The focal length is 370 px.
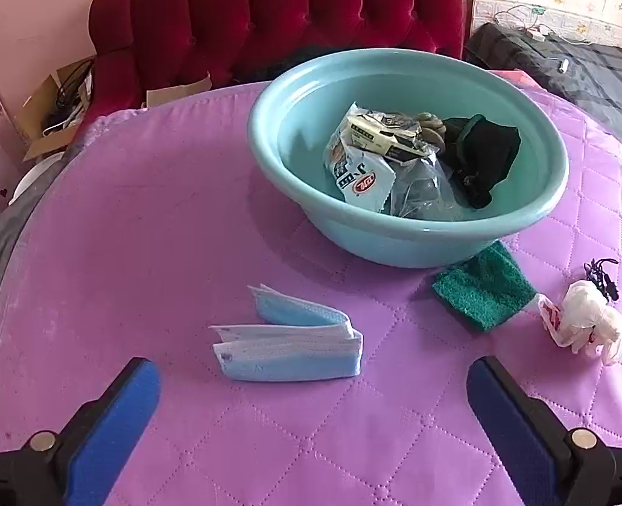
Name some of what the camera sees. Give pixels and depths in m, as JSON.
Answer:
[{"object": "dark garment", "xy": [486, 154], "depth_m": 0.300}, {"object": "folded blue face masks", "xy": [288, 341], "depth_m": 0.224}, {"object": "purple quilted tabletop", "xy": [329, 501], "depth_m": 0.200}]

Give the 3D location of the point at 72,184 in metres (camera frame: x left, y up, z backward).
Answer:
(0.294, 0.085, -0.383)

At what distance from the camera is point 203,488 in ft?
0.67

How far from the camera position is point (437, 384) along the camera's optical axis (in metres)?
0.24

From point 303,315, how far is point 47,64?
4.936 feet

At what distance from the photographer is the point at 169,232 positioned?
0.34 m

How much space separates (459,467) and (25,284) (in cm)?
41.9

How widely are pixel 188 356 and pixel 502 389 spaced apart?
9.18 inches

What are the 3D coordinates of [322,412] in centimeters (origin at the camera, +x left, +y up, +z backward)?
(-0.8, -10.9, -23.8)

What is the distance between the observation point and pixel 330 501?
0.657ft

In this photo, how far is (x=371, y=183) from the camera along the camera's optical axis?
0.28m

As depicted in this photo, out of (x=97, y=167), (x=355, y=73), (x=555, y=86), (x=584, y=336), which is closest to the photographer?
(x=584, y=336)

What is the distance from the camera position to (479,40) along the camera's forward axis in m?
1.19

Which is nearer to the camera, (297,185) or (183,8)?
(297,185)

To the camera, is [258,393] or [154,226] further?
[154,226]

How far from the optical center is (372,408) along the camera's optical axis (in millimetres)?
238

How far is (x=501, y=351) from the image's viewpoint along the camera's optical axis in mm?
252

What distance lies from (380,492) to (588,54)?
5.843 feet
